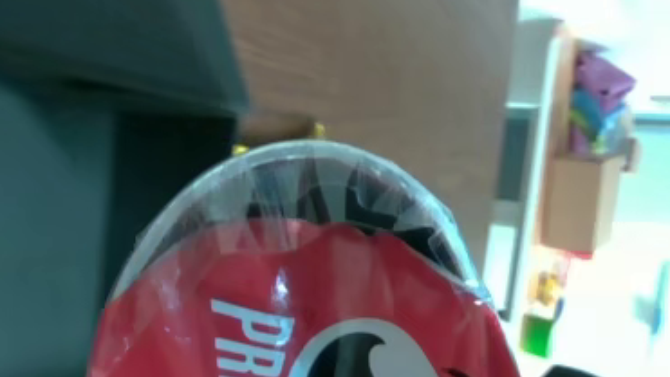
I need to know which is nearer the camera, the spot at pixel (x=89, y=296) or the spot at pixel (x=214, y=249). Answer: spot at pixel (x=214, y=249)
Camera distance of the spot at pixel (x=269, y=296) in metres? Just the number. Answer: 0.076
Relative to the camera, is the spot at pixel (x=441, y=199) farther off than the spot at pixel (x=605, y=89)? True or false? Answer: false
